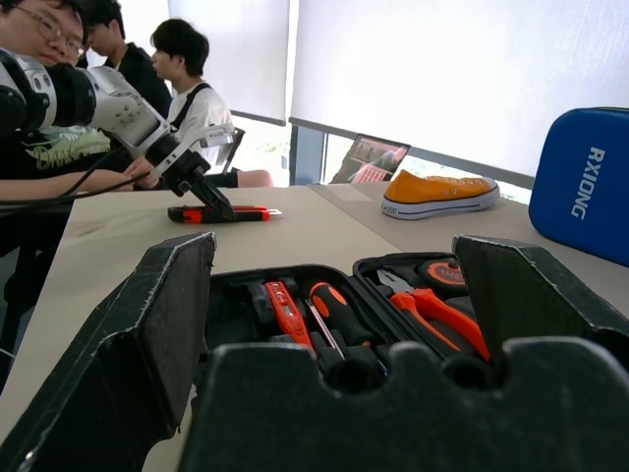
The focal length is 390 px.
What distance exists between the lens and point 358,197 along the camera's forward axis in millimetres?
718

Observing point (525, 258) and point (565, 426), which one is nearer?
point (565, 426)

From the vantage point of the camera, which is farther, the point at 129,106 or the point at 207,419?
the point at 129,106

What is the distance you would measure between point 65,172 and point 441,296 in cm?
97.4

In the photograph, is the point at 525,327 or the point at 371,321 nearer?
the point at 525,327

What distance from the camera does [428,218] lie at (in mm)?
627

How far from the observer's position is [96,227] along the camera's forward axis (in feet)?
1.60

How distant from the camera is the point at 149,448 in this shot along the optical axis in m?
0.07

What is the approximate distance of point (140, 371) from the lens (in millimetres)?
60

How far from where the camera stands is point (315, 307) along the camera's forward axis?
0.32 m

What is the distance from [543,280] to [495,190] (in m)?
0.71

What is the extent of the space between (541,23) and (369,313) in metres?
0.87

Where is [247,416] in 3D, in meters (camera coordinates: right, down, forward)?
(-0.007, 0.020, 0.043)

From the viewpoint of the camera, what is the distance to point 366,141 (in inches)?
46.62

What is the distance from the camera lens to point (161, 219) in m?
0.53

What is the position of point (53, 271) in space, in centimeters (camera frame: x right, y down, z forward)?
(-25.9, 3.8, 38.1)

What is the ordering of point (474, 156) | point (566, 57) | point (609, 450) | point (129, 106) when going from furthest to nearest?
point (474, 156) → point (566, 57) → point (129, 106) → point (609, 450)

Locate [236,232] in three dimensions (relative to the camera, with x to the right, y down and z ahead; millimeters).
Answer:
(-101, -1, 508)

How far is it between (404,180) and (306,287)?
326mm

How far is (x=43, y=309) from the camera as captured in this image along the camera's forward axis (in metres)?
0.33

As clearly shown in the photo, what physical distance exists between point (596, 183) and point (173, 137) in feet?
1.81

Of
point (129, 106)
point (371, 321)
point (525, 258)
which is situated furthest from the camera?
point (129, 106)

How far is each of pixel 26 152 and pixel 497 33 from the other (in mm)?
1157
